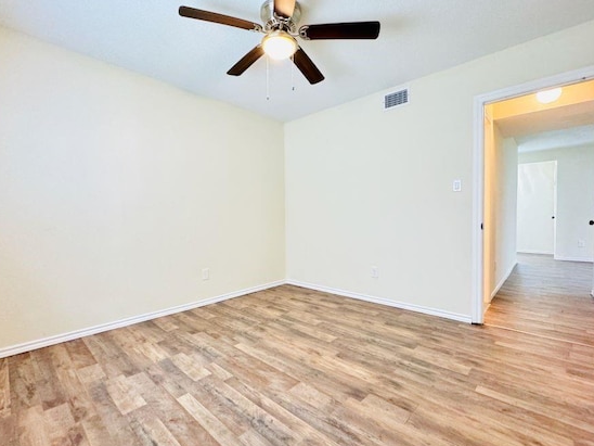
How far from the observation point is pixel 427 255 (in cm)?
294

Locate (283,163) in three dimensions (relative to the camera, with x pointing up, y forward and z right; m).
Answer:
(0.90, 4.23, -0.22)

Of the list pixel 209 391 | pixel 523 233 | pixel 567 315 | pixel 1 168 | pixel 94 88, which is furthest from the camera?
pixel 523 233

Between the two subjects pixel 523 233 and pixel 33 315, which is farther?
pixel 523 233

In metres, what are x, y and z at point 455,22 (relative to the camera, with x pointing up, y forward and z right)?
(1.44, 2.08, 1.13)

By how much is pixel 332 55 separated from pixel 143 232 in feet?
7.95

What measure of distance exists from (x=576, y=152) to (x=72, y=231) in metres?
8.49

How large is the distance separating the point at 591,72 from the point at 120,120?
382cm

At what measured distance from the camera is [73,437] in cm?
127

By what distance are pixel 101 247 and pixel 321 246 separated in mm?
2537

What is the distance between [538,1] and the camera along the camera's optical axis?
191cm

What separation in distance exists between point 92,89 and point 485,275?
4206 mm

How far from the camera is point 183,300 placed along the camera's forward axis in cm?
304

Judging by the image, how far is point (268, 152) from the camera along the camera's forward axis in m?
4.00

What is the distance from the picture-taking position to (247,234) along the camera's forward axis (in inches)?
147

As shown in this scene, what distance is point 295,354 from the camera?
6.85ft

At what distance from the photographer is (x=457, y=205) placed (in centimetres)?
275

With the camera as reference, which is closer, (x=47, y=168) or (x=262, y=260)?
(x=47, y=168)

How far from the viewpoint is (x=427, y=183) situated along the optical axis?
293cm

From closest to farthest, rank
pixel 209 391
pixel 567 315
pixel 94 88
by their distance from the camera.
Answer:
pixel 209 391 → pixel 94 88 → pixel 567 315

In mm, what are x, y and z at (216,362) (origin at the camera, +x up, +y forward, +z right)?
(-1001, 1956, -585)

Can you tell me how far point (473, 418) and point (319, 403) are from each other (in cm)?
77
